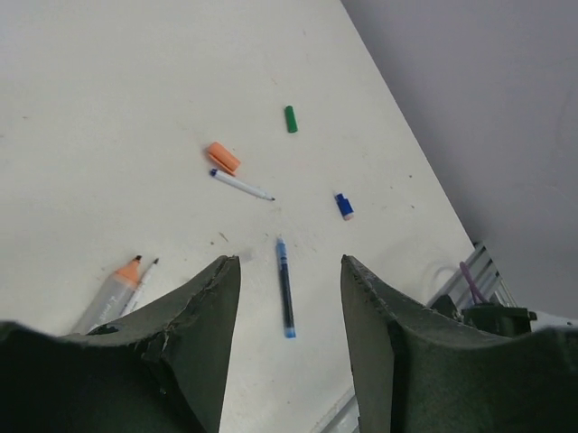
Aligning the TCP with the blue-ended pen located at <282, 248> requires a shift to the left.
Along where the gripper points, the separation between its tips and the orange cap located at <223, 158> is 23.6 cm.
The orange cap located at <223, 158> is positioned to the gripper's left.
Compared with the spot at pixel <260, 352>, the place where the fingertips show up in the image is higher.
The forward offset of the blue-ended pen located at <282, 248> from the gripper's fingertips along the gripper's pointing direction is 16.8 cm.
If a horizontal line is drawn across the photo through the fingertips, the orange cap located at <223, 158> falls above it.
